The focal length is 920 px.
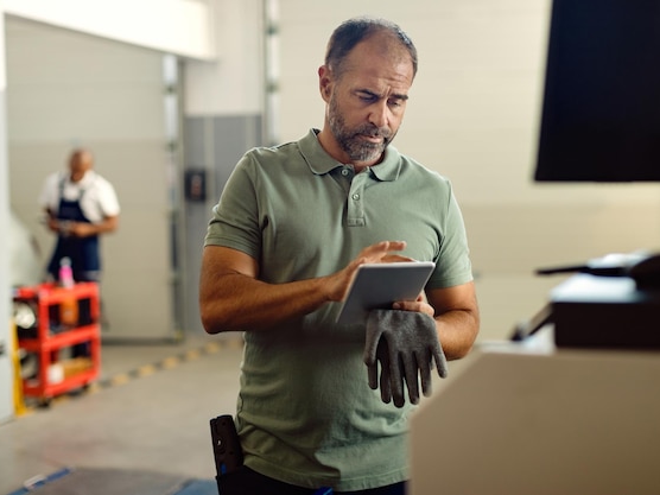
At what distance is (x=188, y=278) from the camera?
333 inches

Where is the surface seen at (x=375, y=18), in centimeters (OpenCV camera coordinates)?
(9, -47, 187)

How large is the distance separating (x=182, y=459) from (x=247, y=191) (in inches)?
131

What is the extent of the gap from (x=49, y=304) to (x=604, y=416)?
19.0ft

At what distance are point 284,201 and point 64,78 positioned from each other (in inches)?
286

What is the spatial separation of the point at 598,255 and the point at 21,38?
5.59 metres

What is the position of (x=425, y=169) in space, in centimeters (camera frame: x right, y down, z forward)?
(21, -17, 198)

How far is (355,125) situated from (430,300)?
0.40m

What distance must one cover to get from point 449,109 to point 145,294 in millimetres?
3245

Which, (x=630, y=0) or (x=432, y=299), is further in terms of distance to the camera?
(x=432, y=299)

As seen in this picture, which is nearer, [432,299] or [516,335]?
[516,335]

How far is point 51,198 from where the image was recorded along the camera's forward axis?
290 inches

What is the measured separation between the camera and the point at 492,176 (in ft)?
24.7

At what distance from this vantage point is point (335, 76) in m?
1.87

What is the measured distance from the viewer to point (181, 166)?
841 cm

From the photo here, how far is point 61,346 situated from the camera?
6.04 meters

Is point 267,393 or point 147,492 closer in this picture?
point 267,393

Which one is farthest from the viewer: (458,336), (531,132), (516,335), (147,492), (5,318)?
(531,132)

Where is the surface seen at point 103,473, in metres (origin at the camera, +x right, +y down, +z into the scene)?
(-1.16, 1.15, 4.67)

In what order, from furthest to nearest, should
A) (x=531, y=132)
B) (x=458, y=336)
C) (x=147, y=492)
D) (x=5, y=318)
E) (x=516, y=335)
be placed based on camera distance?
1. (x=531, y=132)
2. (x=5, y=318)
3. (x=147, y=492)
4. (x=458, y=336)
5. (x=516, y=335)

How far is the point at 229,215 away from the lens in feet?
5.93

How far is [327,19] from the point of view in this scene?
313 inches

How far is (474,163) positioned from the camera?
24.9 ft
